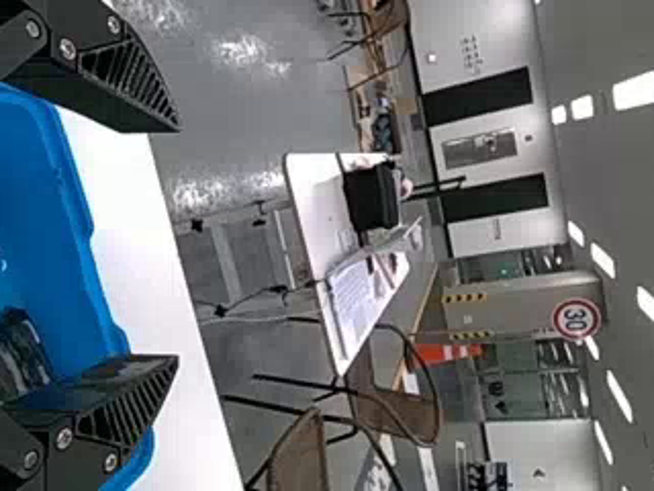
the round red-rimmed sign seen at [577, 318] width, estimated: 0.48 m.
